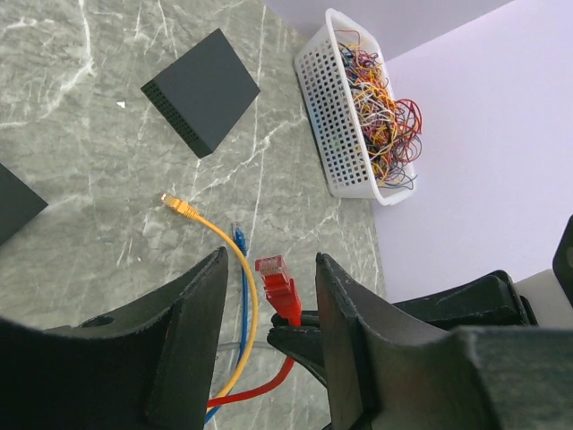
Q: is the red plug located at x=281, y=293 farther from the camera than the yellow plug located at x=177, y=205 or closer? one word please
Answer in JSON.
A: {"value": "closer"}
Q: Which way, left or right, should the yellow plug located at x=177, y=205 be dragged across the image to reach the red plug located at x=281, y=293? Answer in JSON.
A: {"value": "right"}
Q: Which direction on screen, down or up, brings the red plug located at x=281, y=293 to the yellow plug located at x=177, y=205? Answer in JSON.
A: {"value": "up"}
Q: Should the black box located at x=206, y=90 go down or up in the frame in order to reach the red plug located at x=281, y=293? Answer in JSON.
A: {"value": "down"}
